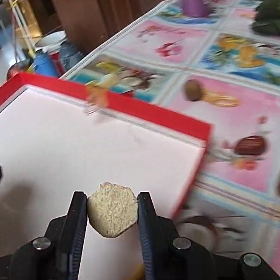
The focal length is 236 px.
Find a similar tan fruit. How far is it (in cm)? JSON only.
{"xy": [112, 214], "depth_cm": 11.5}
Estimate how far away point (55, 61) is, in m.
1.673
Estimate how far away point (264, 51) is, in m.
0.277
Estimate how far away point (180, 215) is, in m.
0.162
